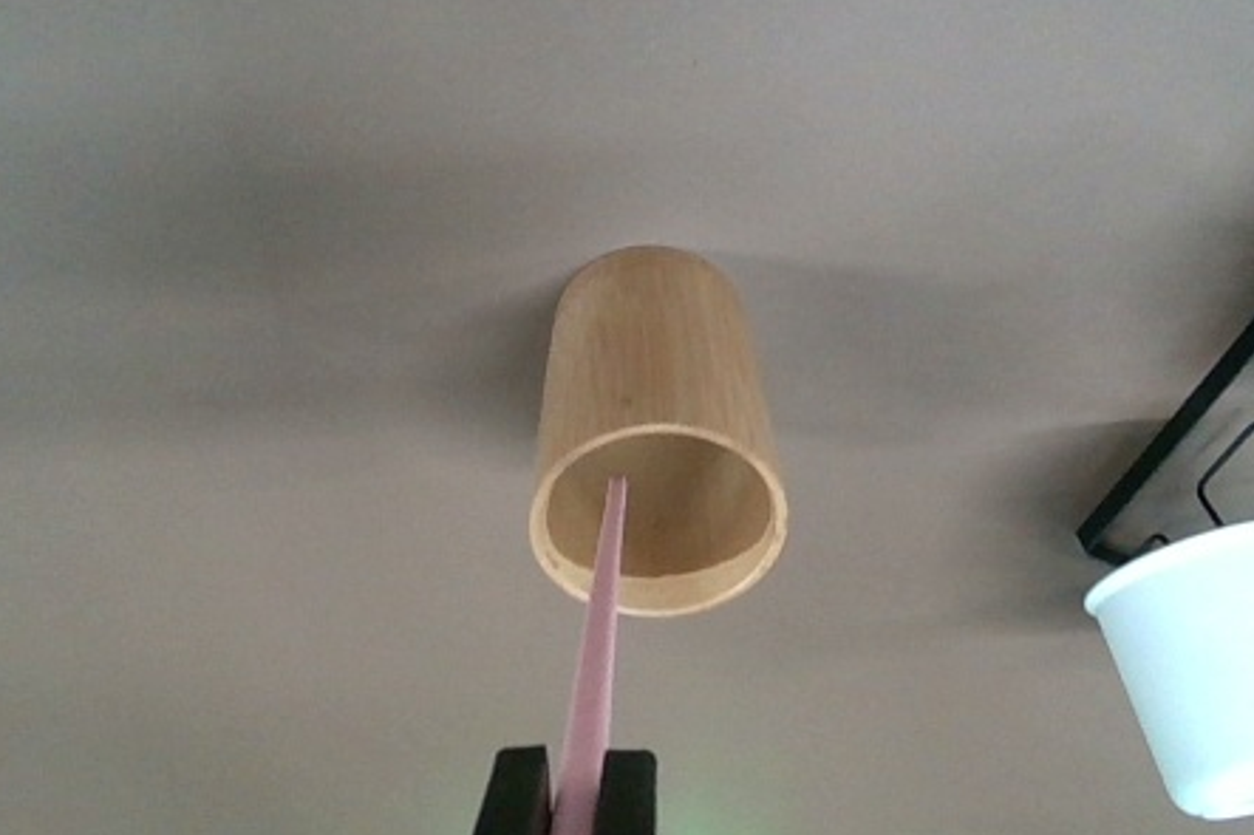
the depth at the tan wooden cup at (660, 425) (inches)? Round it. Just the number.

13

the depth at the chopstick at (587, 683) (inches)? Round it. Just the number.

7

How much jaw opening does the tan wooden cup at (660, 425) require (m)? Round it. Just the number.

0.08

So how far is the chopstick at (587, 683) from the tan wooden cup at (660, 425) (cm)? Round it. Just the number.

15

